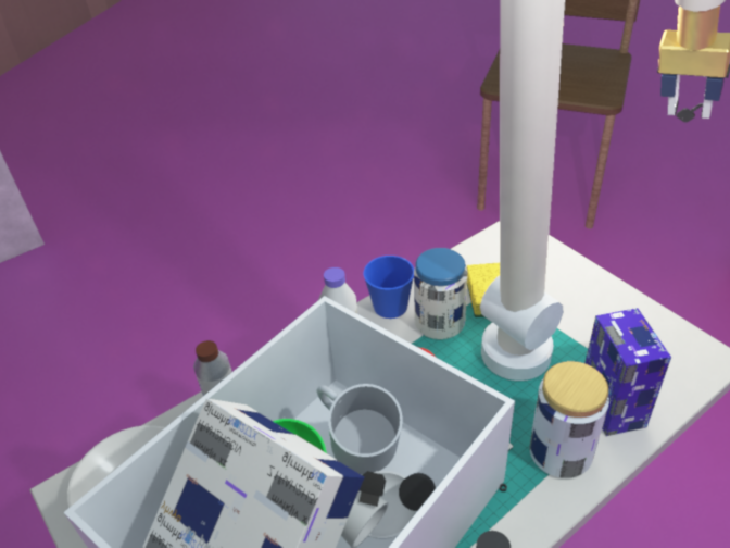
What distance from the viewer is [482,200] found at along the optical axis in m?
2.428

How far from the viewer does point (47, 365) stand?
203.4 cm

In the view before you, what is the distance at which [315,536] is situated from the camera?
2.229 feet

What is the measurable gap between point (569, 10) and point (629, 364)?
69.77 inches

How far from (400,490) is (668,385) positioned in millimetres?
451

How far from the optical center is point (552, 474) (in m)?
0.910

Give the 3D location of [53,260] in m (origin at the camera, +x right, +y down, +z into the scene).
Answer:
(-1.038, -0.045, 2.389)

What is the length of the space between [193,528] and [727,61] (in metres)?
0.876

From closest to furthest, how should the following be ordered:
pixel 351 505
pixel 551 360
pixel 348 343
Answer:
pixel 351 505
pixel 348 343
pixel 551 360

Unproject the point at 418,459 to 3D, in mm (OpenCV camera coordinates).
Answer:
(74, 253, 948)

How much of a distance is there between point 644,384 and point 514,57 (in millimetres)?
462

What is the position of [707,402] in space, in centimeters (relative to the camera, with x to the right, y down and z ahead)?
(49.9, 18.7, 98.8)

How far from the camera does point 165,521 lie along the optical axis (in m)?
0.768

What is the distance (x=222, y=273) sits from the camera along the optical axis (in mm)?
2287

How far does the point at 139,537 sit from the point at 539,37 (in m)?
0.719

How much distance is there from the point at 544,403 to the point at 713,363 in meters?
0.365

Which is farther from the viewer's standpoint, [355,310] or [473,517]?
[355,310]

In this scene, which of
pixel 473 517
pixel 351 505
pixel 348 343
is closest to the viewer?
pixel 351 505

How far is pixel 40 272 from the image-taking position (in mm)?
2346

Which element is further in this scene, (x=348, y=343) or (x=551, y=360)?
(x=551, y=360)

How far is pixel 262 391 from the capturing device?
3.020ft

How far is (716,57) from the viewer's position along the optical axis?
2.966ft

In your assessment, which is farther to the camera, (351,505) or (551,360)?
(551,360)
